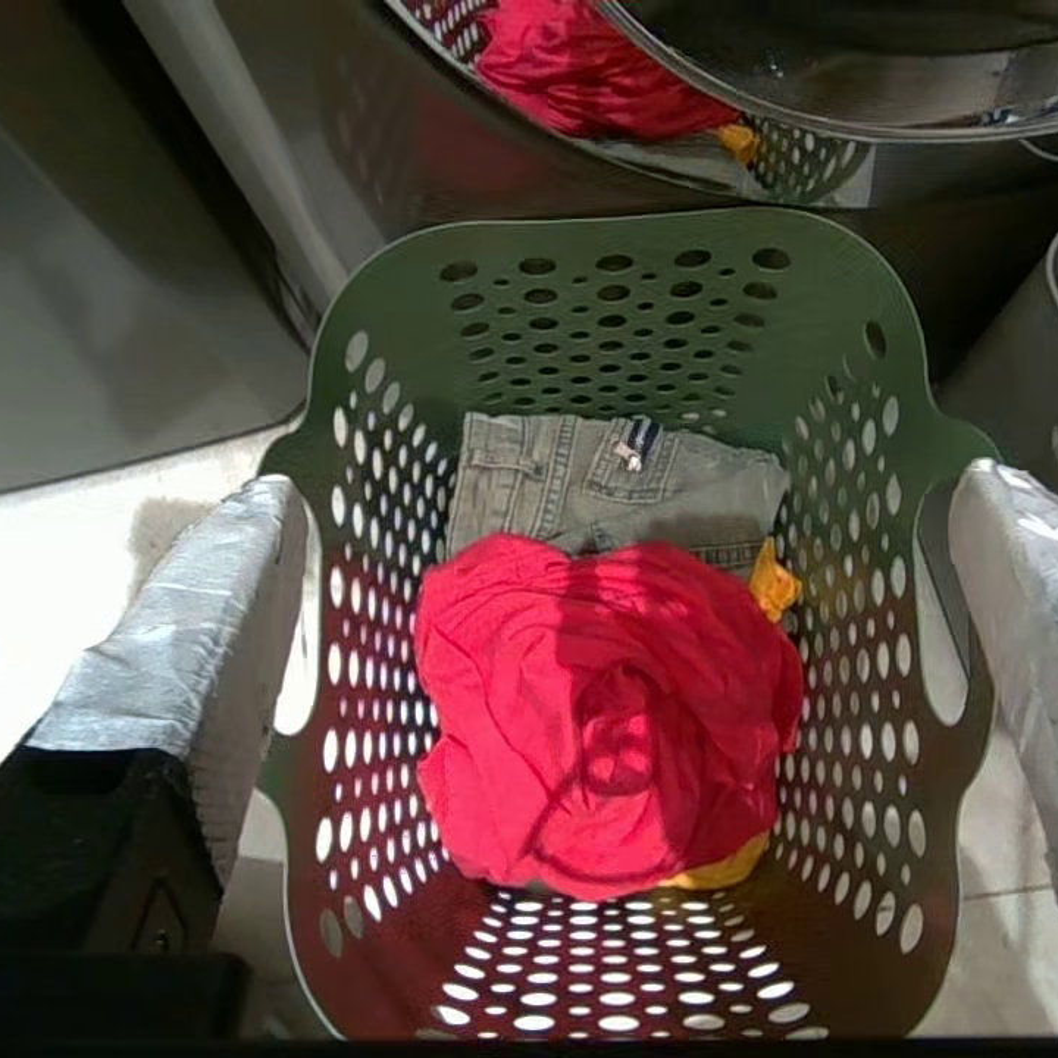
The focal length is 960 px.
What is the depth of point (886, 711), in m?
0.48
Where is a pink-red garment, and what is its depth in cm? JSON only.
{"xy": [609, 714], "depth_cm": 54.1}
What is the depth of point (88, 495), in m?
0.78
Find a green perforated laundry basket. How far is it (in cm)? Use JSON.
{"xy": [620, 278], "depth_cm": 51.5}
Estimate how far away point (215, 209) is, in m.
0.53
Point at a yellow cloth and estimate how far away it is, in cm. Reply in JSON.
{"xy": [776, 587], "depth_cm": 61.8}
